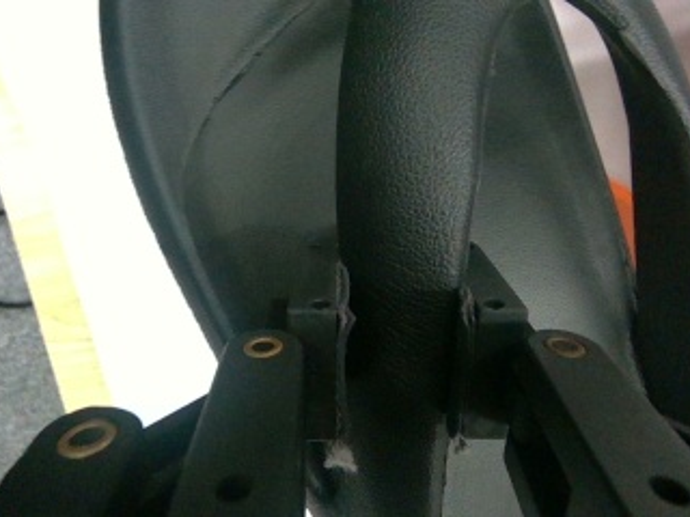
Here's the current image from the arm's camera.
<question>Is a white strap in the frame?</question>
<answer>no</answer>
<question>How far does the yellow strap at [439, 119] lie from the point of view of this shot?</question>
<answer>not in view</answer>
